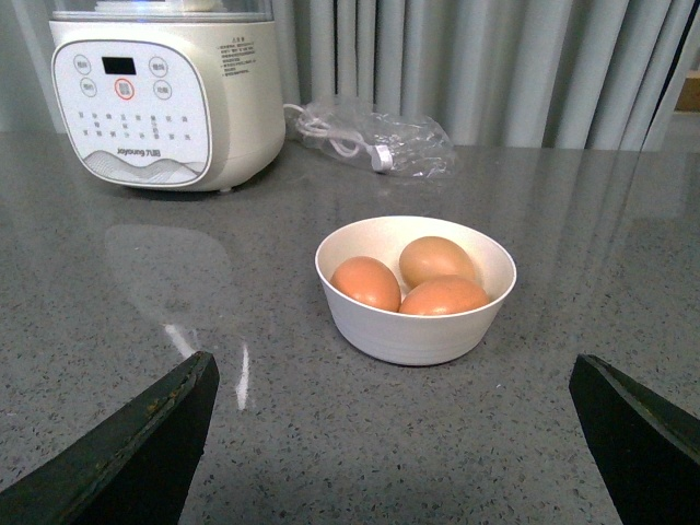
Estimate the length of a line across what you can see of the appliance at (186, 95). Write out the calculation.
True span: about 22.2 cm
Edge pixels: (57, 95), (280, 95)
Span in pixels = 280 - 57 = 223 px
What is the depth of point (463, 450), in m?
0.204
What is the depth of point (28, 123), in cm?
72.4
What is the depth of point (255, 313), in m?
0.297
